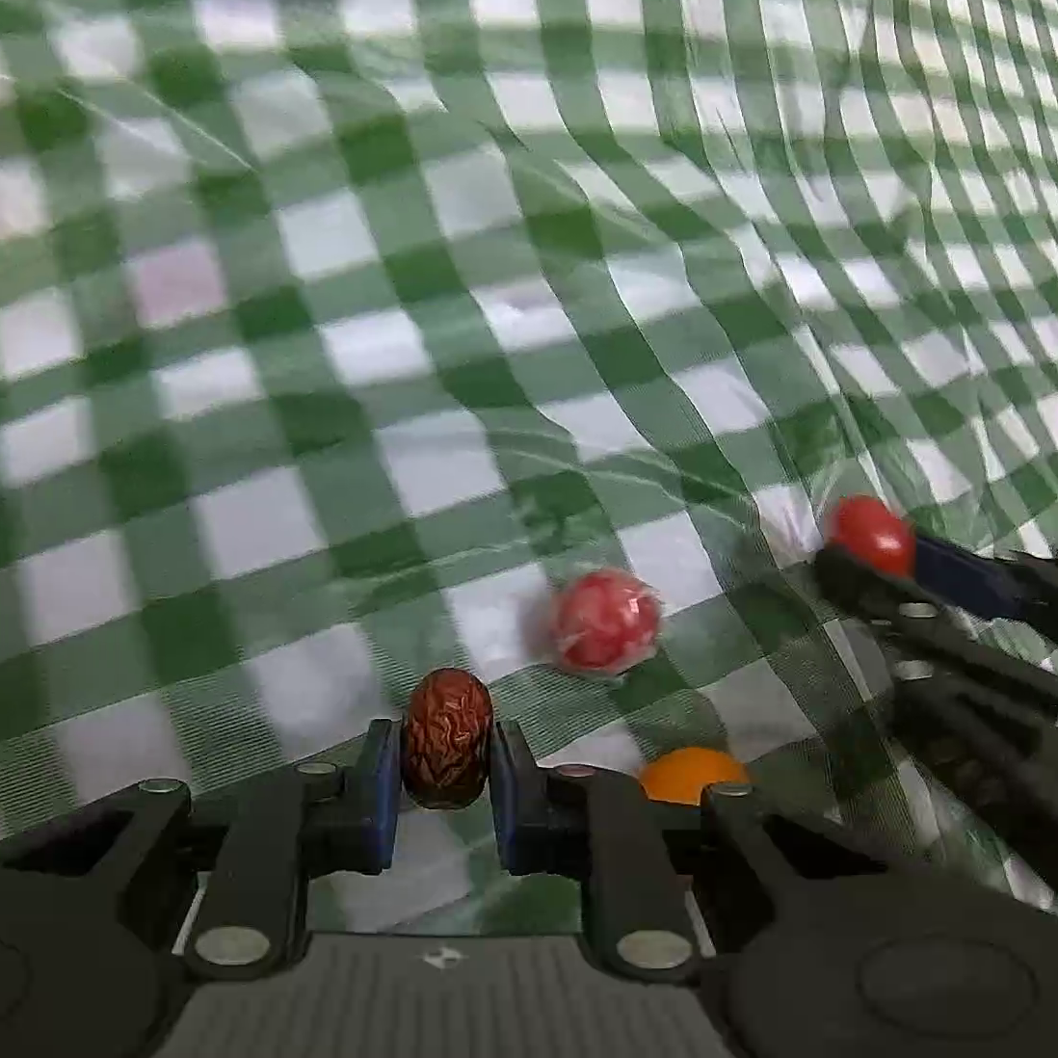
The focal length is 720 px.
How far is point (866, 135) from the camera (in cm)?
33.4
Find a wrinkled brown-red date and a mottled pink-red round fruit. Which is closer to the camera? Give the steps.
Wrinkled brown-red date: pixel (448, 738), depth ≈ 13.9 cm
Mottled pink-red round fruit: pixel (605, 618), depth ≈ 19.5 cm
Comparison: 13.9 < 19.5
Closer: wrinkled brown-red date
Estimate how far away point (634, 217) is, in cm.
27.6
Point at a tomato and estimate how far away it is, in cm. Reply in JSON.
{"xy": [870, 533], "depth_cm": 19.2}
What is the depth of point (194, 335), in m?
0.246
